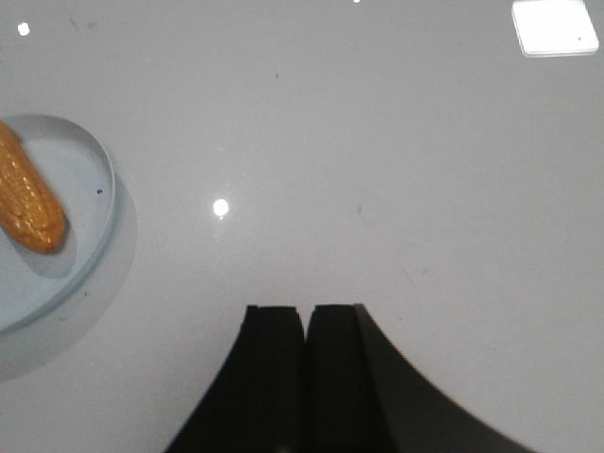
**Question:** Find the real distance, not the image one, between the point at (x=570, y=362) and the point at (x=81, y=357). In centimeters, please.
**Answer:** 30.1 centimetres.

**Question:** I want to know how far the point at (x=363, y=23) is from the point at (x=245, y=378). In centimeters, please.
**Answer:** 41.3 centimetres.

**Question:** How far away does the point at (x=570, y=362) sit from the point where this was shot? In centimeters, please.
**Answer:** 27.7 centimetres.

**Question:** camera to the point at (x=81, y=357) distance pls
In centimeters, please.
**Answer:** 30.1 centimetres.

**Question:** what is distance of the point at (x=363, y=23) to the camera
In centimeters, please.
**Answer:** 43.3 centimetres.

